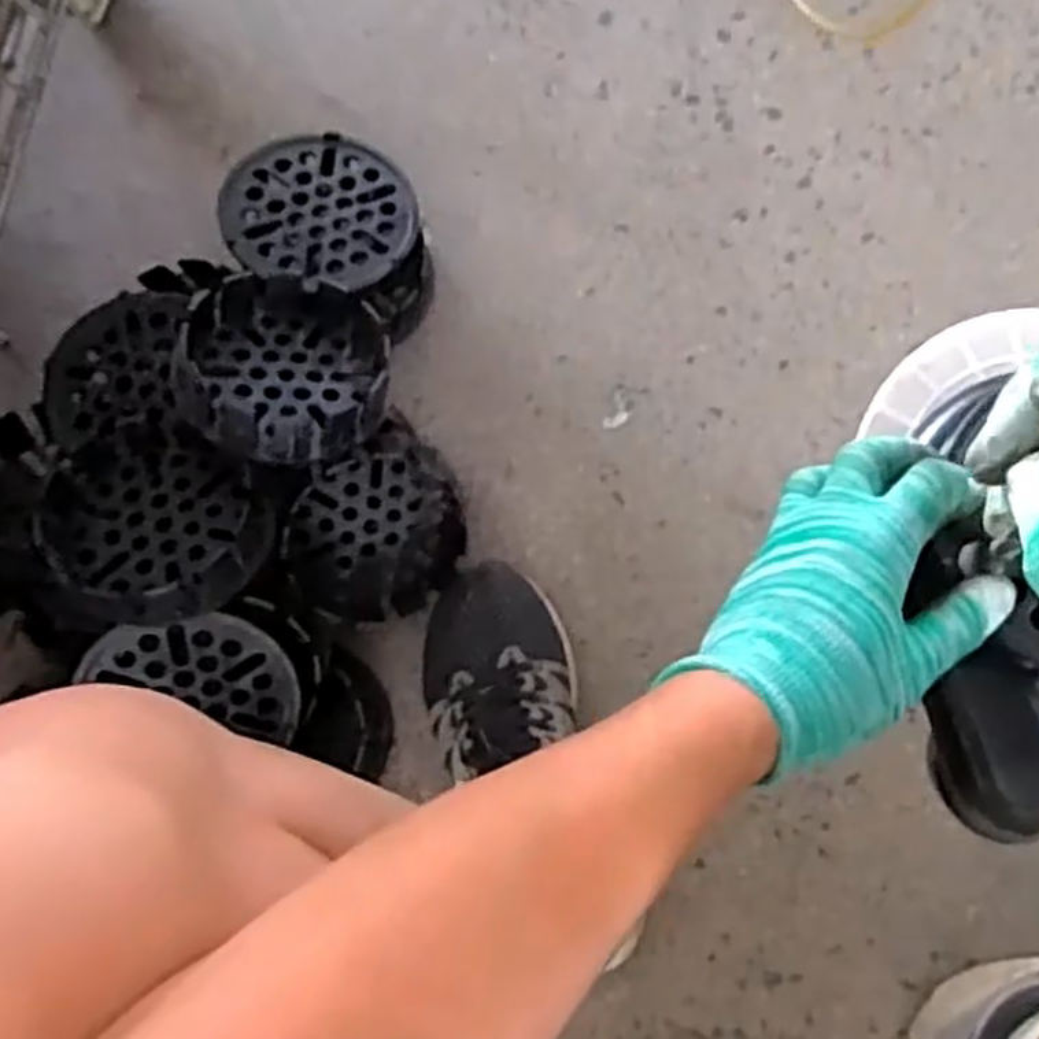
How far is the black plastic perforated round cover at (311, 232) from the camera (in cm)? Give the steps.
Edge pixels: (221, 186), (433, 294)
Real size ≈ 17.6 cm
Size in pixels = √((433 - 221)² + (294 - 186)²) = 238 px
Focal length ≈ 990 px
Depth = focal length × real size / size in pixels = 990 × 17.6 / 238 = 73.2 cm
